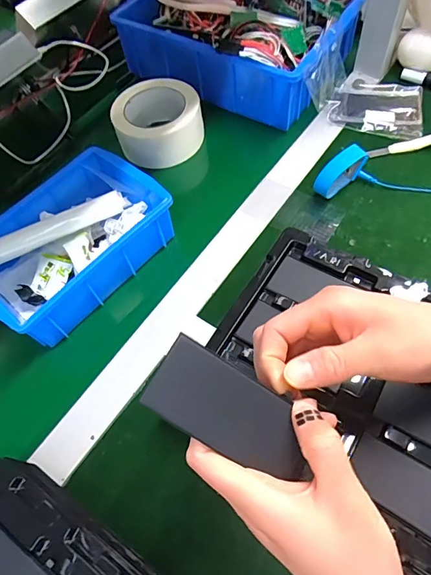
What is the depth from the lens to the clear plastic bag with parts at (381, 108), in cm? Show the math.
Edges: (328, 104), (423, 115)
True size across the line of sight ≈ 12.3 cm
Size in the image = √((423 - 328)² + (115 - 104)²) = 96 px
Focal length ≈ 410 px
Distance = focal length · true size / size in the image = 410 · 12.3 / 96 = 52.5 cm
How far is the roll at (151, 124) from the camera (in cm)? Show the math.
Edges: (111, 122), (203, 122)
True size across the line of sight ≈ 12.0 cm
Size in the image = 203 - 111 = 92 px
Distance = focal length · true size / size in the image = 410 · 12.0 / 92 = 53.5 cm
